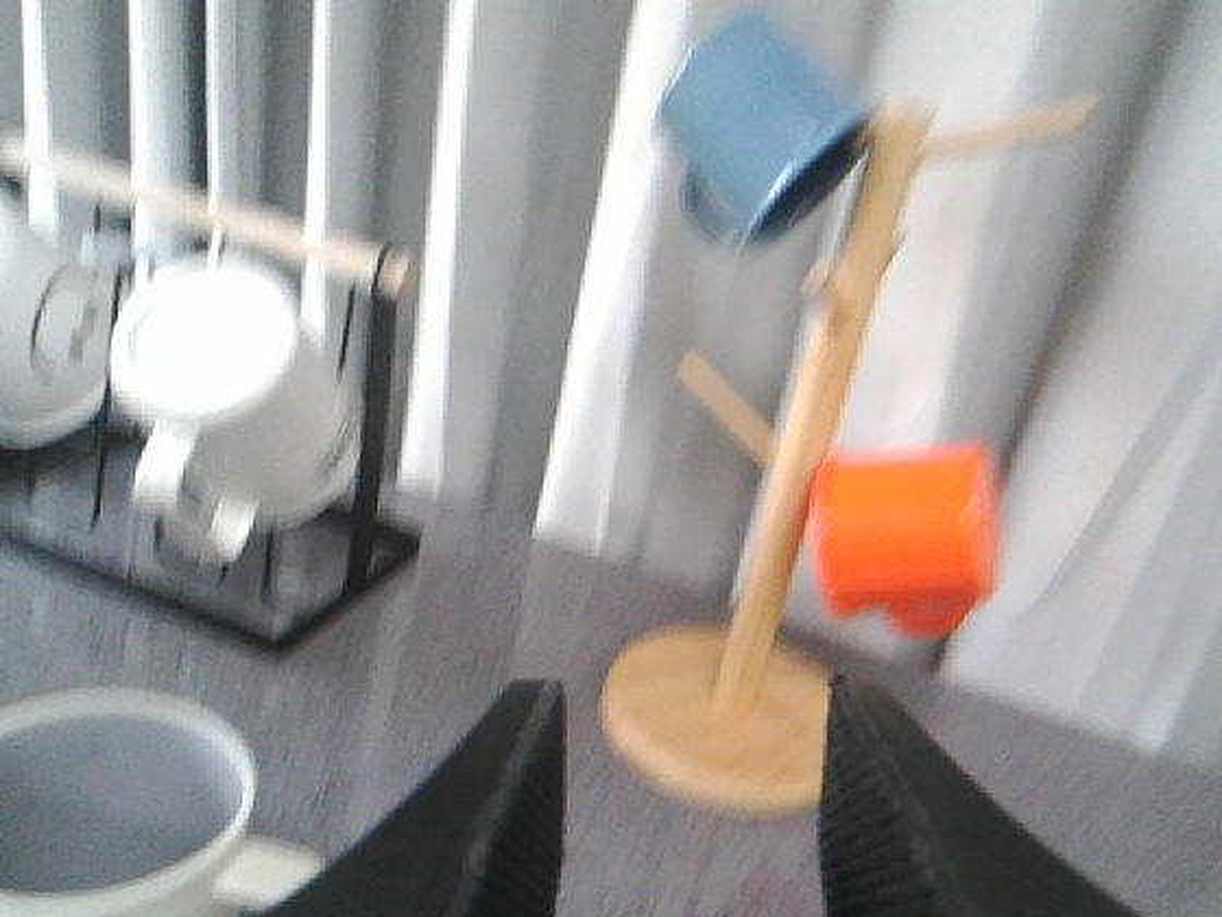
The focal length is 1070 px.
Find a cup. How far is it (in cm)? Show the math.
Position in the image: (764, 125)
Edge pixels: (678, 70), (819, 201)
Apparent size = √((819 - 678)² + (201 - 70)²) = 192 px
Real size ≈ 8.0 cm
Distance from the camera = focal length · real size / apparent size = 1070 · 8.0 / 192 = 44.6 cm
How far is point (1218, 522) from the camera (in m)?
0.56
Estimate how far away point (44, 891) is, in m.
0.32
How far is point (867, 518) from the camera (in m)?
0.47
